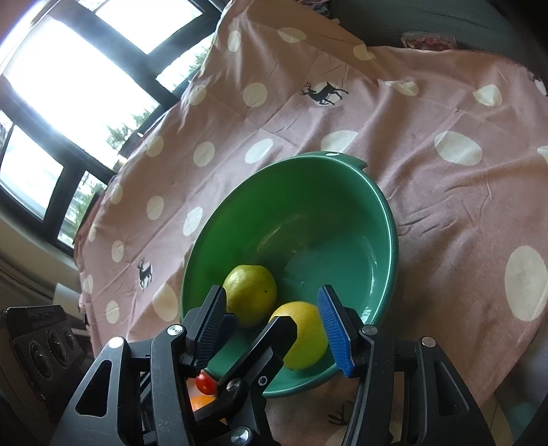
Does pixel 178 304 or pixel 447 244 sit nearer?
pixel 447 244

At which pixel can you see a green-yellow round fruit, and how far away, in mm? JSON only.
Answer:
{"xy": [250, 295], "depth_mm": 199}

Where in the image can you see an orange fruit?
[202, 401]

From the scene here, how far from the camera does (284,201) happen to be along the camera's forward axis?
0.755 feet

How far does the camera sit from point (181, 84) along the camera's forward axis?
3.108ft

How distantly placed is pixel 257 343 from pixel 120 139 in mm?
1447

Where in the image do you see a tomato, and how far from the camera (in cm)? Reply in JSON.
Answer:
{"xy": [206, 383], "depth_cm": 19.3}

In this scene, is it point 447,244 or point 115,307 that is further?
point 115,307

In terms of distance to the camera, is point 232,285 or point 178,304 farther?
point 178,304

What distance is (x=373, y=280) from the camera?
0.521ft

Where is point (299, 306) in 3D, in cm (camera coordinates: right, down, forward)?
(2.2, 5.9, 16.8)

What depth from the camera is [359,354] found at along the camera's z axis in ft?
0.223

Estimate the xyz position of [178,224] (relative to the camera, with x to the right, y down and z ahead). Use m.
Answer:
(-0.220, -0.024, 0.460)

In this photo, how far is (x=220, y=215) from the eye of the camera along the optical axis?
23.5cm

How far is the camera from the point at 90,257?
54.1 centimetres

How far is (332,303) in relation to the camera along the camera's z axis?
0.320ft

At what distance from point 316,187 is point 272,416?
0.215 metres

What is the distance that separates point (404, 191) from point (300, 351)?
186 millimetres

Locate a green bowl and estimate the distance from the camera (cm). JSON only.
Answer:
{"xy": [308, 161], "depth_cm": 17.9}

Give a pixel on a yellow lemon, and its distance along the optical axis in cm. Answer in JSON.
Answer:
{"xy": [308, 340], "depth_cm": 14.7}

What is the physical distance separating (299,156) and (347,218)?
75mm

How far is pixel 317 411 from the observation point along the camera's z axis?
12.3cm
